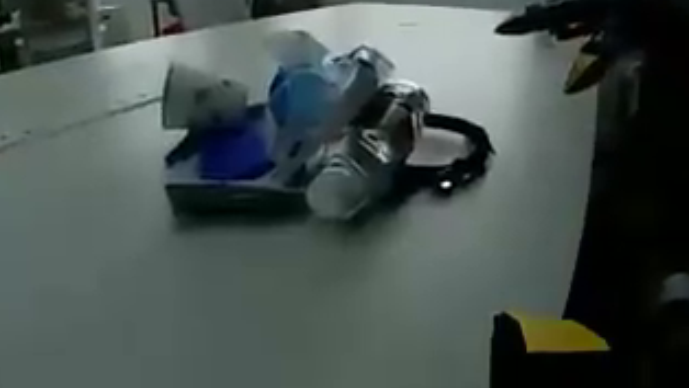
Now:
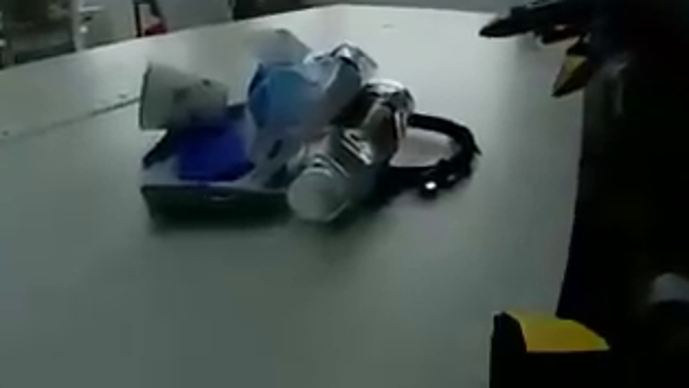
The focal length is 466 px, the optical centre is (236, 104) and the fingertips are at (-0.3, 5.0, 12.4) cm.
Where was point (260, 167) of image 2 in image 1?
[280, 166]
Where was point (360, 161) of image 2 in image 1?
[378, 160]
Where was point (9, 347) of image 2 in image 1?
[18, 346]
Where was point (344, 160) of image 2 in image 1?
[362, 159]
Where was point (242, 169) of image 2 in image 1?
[263, 169]
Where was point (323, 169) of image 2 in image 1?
[342, 169]
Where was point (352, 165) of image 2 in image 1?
[369, 164]
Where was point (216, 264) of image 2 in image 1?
[236, 261]
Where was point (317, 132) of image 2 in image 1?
[336, 133]
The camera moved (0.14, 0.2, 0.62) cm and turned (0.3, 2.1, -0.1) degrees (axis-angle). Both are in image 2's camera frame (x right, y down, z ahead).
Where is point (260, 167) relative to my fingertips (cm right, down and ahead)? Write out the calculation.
In image 1: (280, 166)
Lens distortion: small
Without the rotation = (280, 166) rotated by (-0.3, -2.1, 0.1) degrees = (263, 168)
Disparity in x = 263 - 260 = 3 px, too small to triangulate
Estimated depth ≈ 33.5 cm
Right of the camera = (x - centre x) * depth / focal length = (260 - 236) * 33.5 / 466 = 1.7 cm
Down from the camera = (y - centre y) * depth / focal length = (167 - 104) * 33.5 / 466 = 4.5 cm
From the fingertips = (right, down, depth) - fingertips = (1.7, 4.5, 33.5) - (-0.3, 5.0, 12.4) = (2.0, -0.5, 21.1) cm
Between the fingers? no
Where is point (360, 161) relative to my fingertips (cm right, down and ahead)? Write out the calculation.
In image 1: (378, 160)
Lens distortion: small
Without the rotation = (378, 160) rotated by (-0.3, -2.1, 0.1) degrees = (360, 162)
Disparity in y = 162 - 161 = 1 px, too small to triangulate
Estimated depth ≈ 32.7 cm
Right of the camera ≈ 9.0 cm
Down from the camera ≈ 4.1 cm
From the fingertips = (right, down, depth) - fingertips = (9.0, 4.1, 32.7) - (-0.3, 5.0, 12.4) = (9.3, -0.9, 20.3) cm
Between the fingers? no
